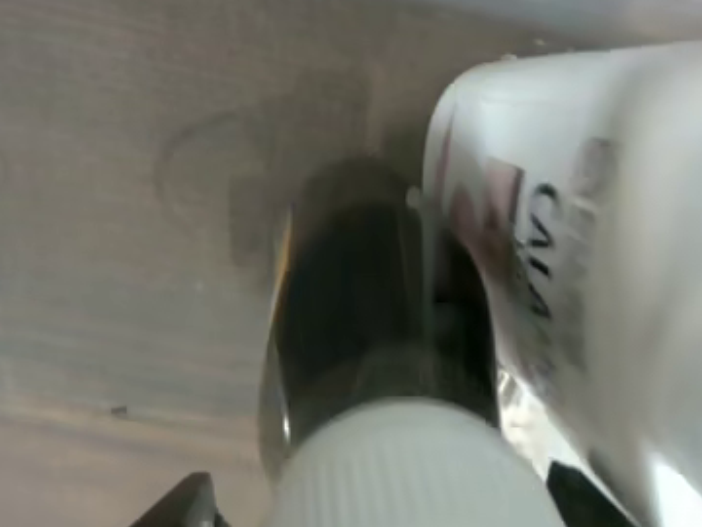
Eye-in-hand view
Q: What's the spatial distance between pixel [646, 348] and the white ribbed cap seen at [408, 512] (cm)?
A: 4 centimeters.
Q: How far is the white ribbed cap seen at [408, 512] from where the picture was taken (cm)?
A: 6 centimeters.
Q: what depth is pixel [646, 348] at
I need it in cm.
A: 8 centimeters.
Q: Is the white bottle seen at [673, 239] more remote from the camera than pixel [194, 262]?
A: No.
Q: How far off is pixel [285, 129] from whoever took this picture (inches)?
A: 6 inches.
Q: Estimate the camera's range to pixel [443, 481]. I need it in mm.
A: 65 millimeters.
